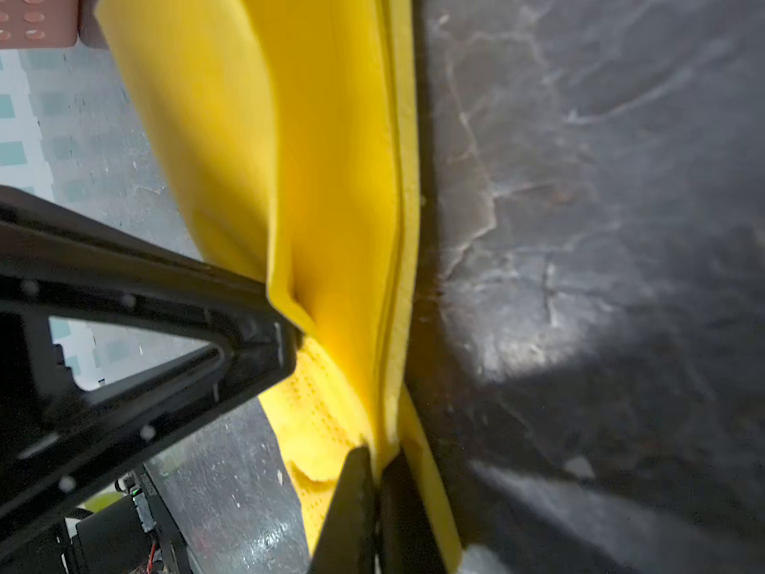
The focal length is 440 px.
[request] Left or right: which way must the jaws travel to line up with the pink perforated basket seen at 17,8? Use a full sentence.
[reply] To bring the tool in line with the pink perforated basket seen at 17,8, nudge it left.
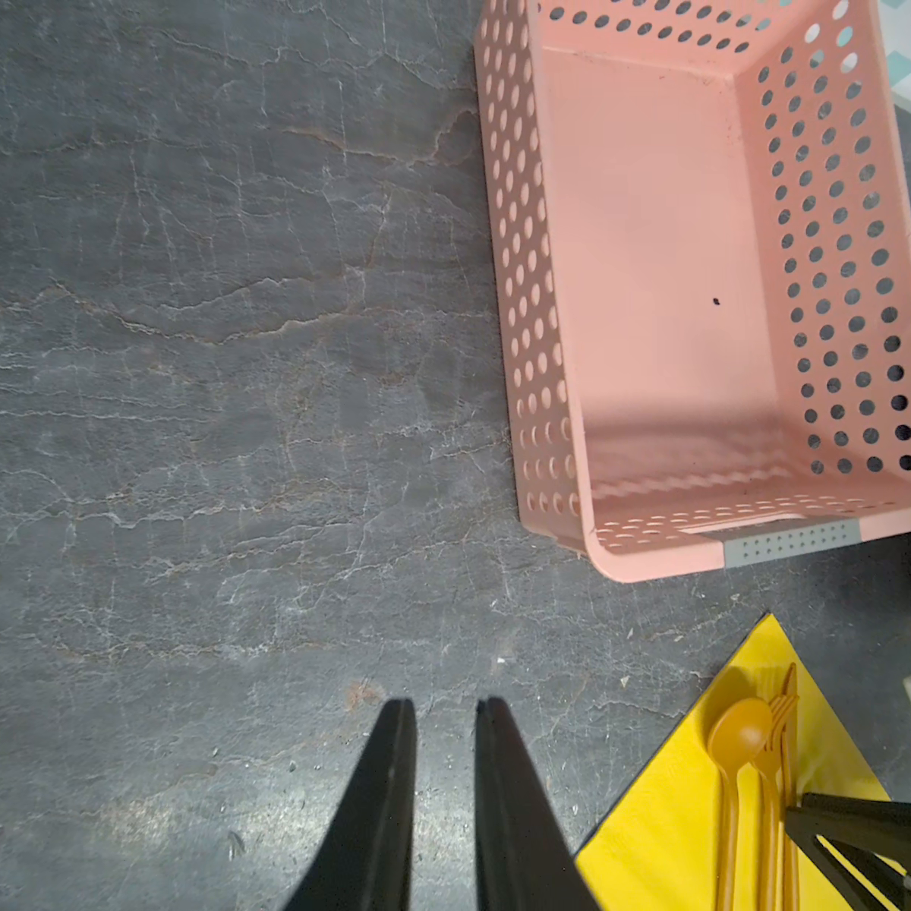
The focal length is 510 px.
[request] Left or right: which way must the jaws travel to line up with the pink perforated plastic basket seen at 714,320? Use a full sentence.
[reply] To bring the tool in line with the pink perforated plastic basket seen at 714,320, nudge it right.
